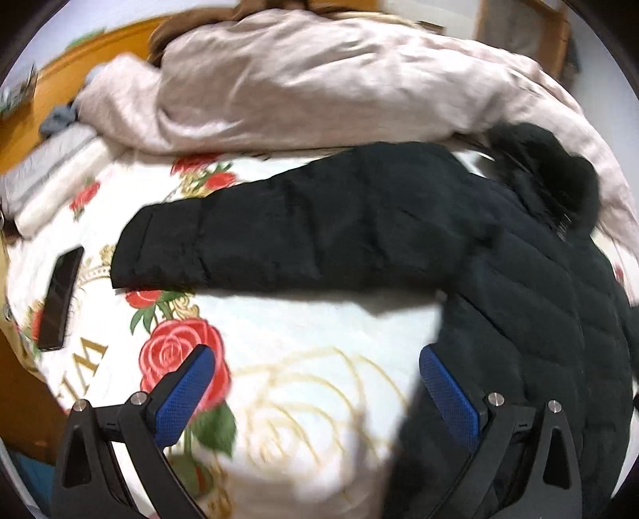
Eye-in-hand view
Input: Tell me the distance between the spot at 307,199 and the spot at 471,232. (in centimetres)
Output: 15.5cm.
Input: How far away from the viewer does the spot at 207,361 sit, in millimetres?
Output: 102mm.
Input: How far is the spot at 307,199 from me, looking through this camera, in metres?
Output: 0.221m.
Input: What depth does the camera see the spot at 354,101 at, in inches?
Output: 10.7in.
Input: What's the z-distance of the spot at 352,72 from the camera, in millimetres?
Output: 248mm.
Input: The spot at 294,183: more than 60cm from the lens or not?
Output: No.
